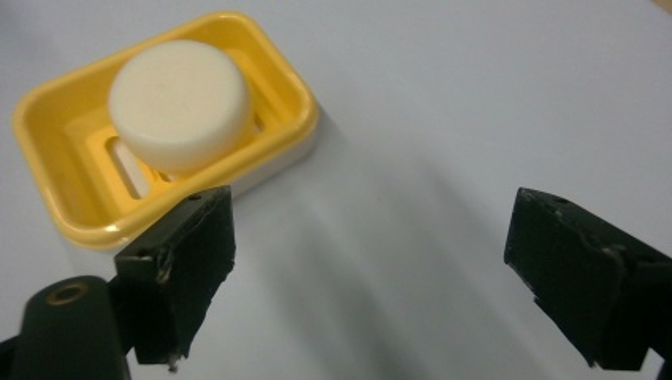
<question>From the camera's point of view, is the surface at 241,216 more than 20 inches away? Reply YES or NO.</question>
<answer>NO</answer>
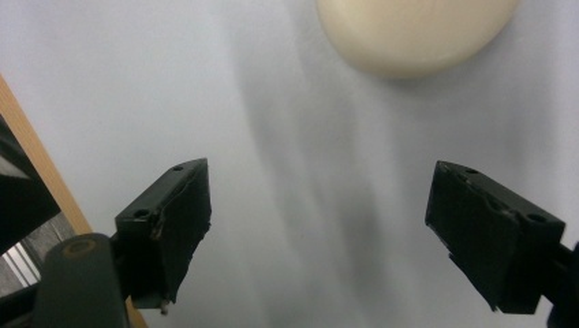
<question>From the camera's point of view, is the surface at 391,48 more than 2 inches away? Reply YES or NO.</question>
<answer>YES</answer>
